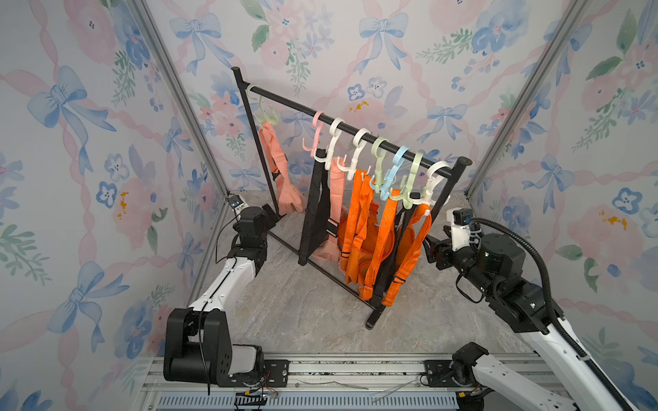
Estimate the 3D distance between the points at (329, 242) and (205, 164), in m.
0.658
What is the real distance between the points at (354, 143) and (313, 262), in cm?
55.6
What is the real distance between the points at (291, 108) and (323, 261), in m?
0.575
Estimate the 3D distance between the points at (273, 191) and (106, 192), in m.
0.519
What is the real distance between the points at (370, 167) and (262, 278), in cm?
60.7
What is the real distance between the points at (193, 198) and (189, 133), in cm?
25.1
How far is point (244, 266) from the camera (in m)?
0.583
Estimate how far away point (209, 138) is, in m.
1.043
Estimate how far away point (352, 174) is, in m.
0.633
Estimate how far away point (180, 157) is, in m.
0.925
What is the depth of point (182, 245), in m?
0.925
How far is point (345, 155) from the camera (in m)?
0.644
